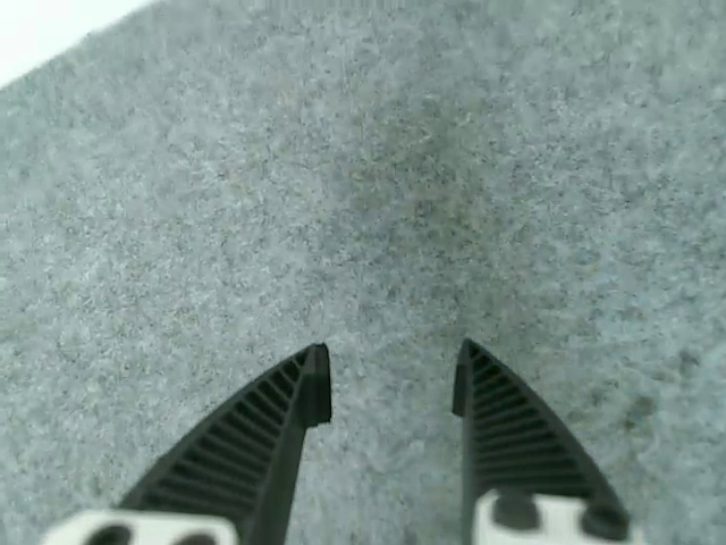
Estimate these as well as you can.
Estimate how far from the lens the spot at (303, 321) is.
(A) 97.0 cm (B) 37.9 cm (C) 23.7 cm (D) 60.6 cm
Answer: C
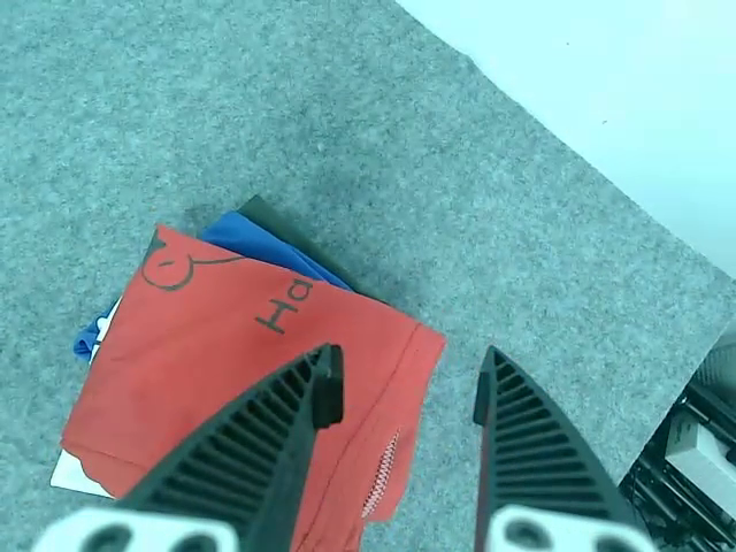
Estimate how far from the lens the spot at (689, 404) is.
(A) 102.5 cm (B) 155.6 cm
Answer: A
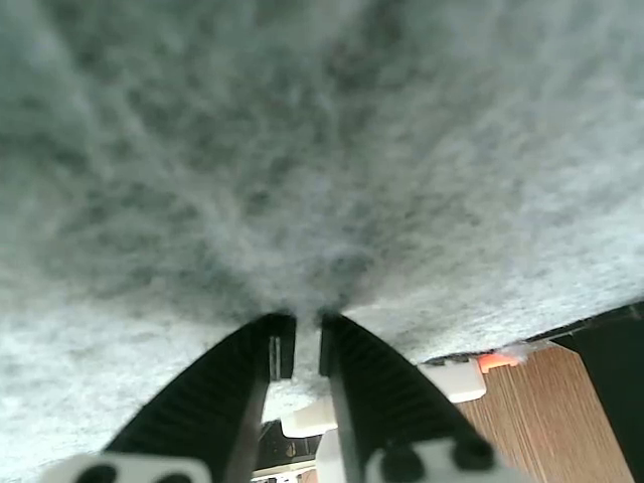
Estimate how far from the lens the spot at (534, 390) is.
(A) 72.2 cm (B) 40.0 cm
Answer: B
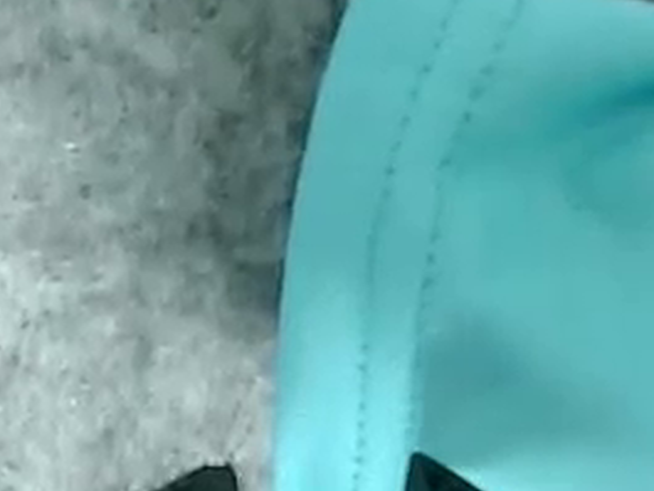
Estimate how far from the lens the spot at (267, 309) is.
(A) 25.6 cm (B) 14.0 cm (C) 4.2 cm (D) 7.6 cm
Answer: B
